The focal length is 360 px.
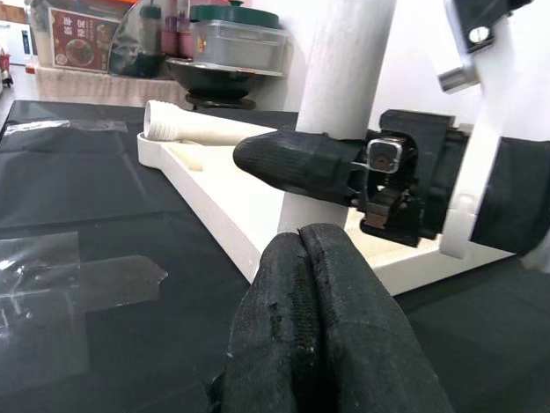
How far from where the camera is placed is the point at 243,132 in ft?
1.684

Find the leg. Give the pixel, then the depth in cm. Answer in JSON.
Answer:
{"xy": [348, 66], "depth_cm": 15.9}

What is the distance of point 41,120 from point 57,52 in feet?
2.430

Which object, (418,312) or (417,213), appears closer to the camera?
(417,213)

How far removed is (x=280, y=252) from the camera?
81 mm

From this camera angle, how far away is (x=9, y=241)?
0.283 m

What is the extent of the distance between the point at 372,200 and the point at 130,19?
136.6cm

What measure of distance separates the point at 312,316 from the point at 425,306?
251mm

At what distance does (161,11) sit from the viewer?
1331 millimetres

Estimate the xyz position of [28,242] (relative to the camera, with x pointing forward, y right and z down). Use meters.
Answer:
(0.285, -0.196, 0.029)

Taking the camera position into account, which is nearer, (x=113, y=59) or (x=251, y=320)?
(x=251, y=320)

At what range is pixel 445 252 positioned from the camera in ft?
0.473

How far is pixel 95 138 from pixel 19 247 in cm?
29.3

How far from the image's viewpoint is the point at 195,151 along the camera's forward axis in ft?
1.498

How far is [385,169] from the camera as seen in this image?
141 mm

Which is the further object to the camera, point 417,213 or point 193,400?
point 193,400

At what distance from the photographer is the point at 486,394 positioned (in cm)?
21.3

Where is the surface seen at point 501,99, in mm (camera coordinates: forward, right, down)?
(127, 82, -39)
